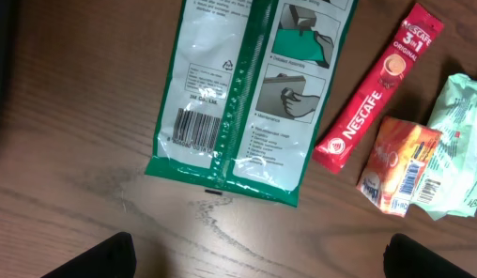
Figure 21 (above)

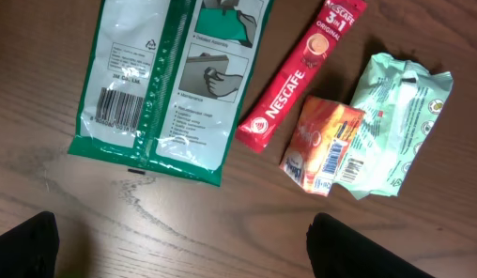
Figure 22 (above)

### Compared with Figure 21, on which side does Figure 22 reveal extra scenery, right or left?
Right

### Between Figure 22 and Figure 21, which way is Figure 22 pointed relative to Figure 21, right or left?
Right

